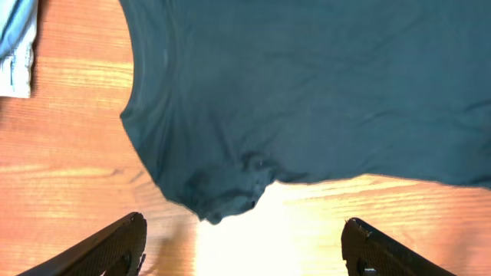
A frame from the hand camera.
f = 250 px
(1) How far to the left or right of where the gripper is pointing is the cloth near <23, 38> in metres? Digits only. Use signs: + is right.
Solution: -0.293
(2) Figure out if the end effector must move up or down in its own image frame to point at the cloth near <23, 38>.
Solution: up
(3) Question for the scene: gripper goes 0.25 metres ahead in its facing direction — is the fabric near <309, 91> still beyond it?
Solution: Yes
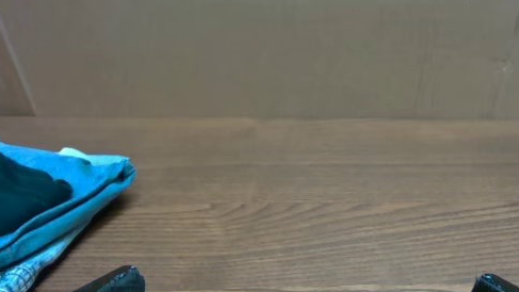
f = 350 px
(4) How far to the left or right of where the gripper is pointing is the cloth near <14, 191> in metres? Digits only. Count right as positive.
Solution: -0.250
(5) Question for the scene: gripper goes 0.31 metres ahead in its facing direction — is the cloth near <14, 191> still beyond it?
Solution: No
